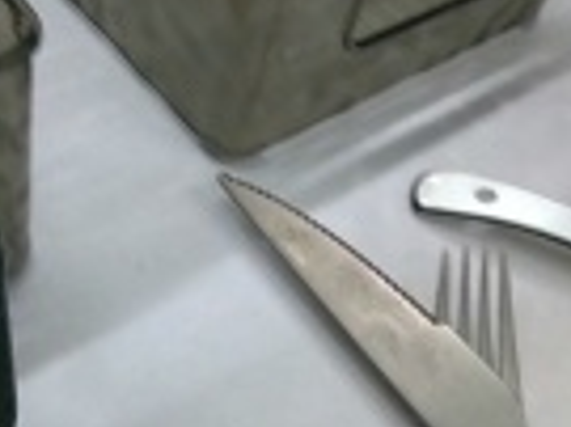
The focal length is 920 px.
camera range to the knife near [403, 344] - 0.229 meters
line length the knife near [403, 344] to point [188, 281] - 0.057 meters
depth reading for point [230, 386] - 0.222 meters
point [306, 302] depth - 0.241 meters
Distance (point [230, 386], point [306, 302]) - 0.033 meters
